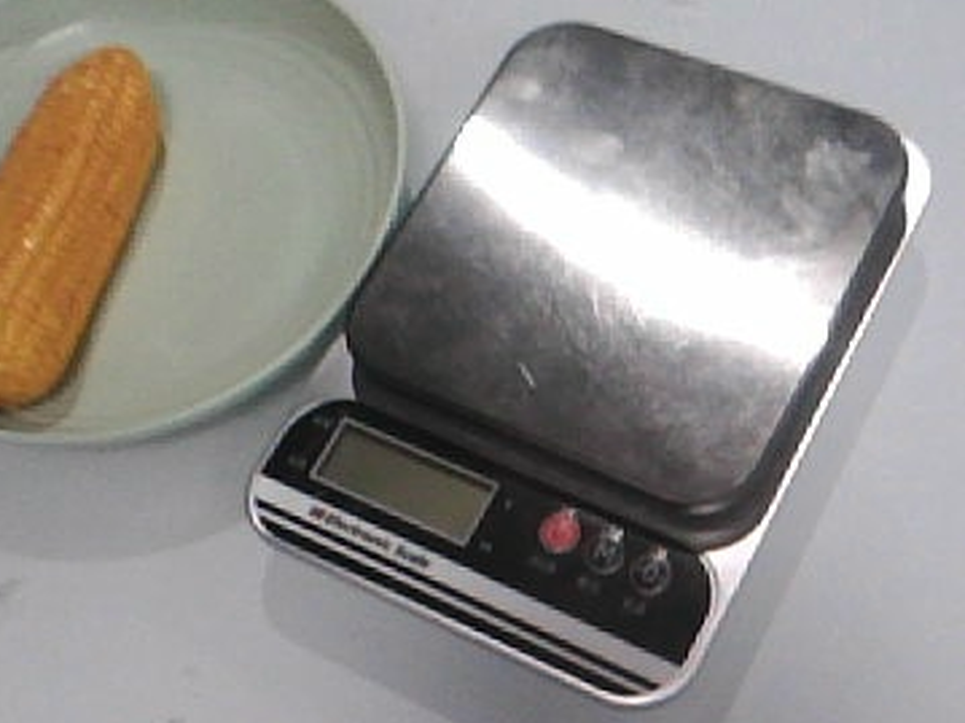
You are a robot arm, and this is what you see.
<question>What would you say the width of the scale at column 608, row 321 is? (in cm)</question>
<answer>~14.1 centimeters.</answer>
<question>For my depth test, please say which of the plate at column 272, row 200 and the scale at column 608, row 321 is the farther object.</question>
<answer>The plate.</answer>
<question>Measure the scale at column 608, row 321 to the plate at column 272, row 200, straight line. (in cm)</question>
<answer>~14.6 centimeters.</answer>
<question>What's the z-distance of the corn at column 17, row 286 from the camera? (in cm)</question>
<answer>~41.4 centimeters.</answer>
